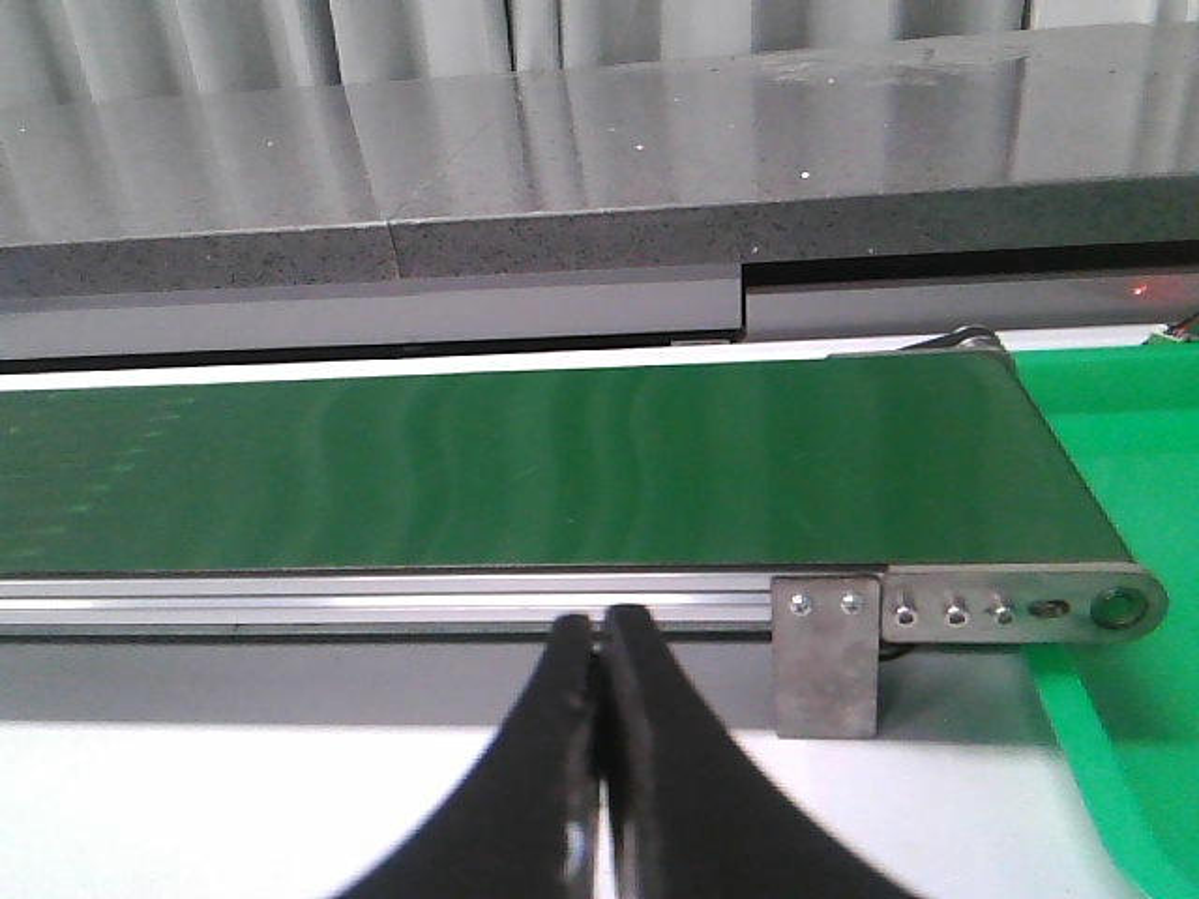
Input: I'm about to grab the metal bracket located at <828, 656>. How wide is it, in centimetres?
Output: 3.3 cm
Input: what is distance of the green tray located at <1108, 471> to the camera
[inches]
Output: It's about 16.8 in away.
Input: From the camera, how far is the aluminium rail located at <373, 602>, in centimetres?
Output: It's 31.1 cm away.
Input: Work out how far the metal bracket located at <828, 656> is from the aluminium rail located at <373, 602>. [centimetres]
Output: About 15.2 cm, straight-line.
